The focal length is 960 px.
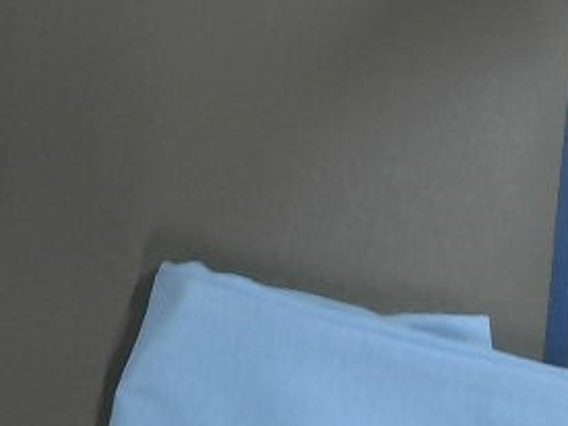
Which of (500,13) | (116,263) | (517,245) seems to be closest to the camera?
(116,263)

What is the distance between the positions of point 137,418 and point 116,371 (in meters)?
0.015

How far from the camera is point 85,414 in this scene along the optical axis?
0.910 feet

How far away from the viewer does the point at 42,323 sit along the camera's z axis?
279mm

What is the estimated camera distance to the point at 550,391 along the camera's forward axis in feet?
1.070

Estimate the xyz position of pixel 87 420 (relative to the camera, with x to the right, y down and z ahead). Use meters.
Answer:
(-0.054, 0.057, 0.277)

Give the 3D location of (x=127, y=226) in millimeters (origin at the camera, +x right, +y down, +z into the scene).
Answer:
(-47, 4, 293)

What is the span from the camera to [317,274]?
12.17 inches

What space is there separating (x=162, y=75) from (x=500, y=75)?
12.8cm

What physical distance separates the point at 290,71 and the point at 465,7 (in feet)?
0.259

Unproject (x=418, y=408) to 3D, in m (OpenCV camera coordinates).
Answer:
(0.043, 0.062, 0.309)

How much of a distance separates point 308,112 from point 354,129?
0.056 ft

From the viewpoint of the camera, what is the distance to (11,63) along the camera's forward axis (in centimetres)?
29.4

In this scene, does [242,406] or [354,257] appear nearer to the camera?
[242,406]

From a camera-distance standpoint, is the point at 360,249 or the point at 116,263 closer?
the point at 116,263

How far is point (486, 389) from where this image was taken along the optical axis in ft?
1.046

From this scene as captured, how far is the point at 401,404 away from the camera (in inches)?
12.12

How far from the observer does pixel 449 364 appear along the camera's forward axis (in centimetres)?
31.7

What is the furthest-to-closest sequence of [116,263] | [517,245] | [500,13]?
[500,13]
[517,245]
[116,263]

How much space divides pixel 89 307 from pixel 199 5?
10.5cm

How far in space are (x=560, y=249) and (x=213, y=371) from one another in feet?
0.443

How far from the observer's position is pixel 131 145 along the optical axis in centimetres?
29.9

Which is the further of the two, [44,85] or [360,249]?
[360,249]
